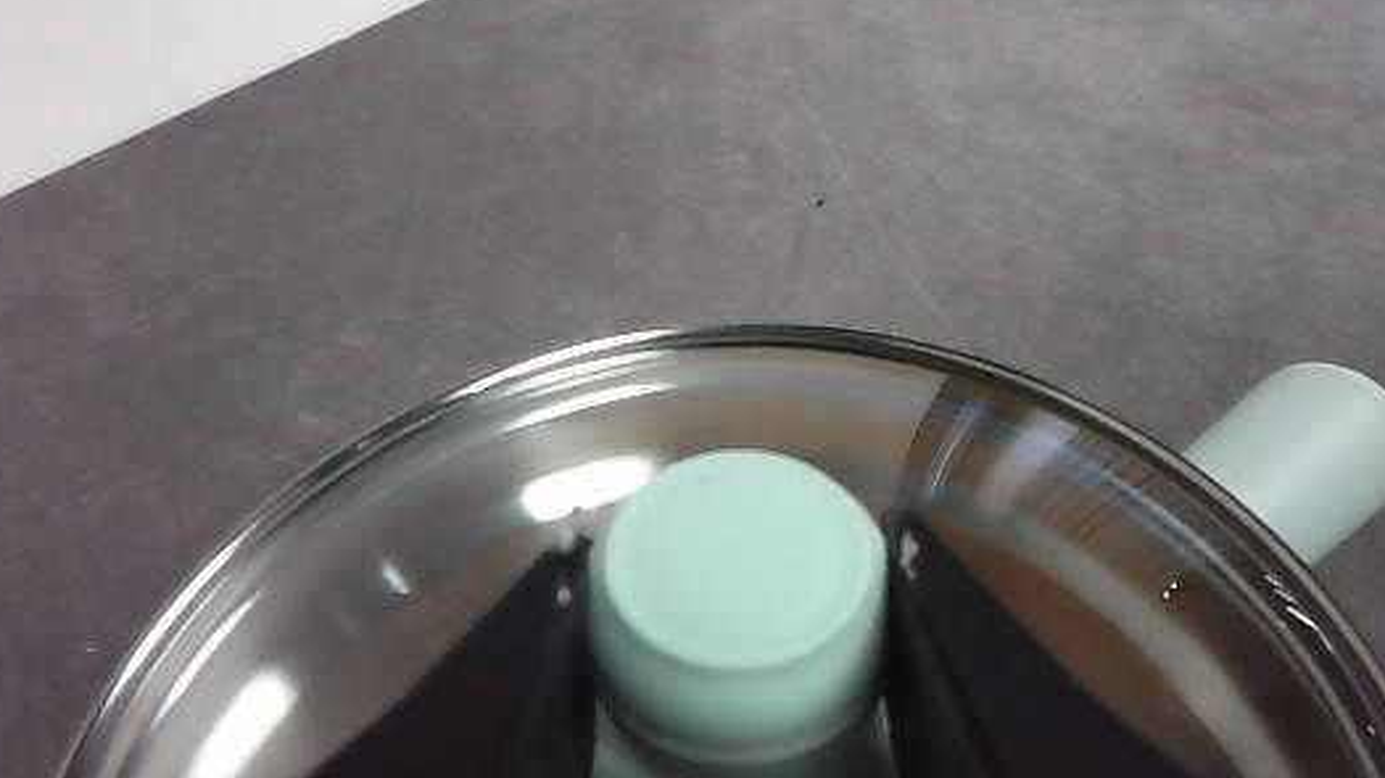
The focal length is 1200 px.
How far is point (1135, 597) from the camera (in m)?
0.170
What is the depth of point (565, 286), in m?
0.460
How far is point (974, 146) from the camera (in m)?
0.536
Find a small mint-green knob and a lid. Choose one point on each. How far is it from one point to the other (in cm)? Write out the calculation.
Small mint-green knob: pixel (739, 565), depth ≈ 11.1 cm
Lid: pixel (1151, 584), depth ≈ 16.9 cm
Offset across the image ≈ 6.0 cm
Depth offset = 16.9 - 11.1 = 5.8 cm
Total distance = √(offset across the image² + depth offset²) = √(6.0² + 5.8²) = 8.3 cm
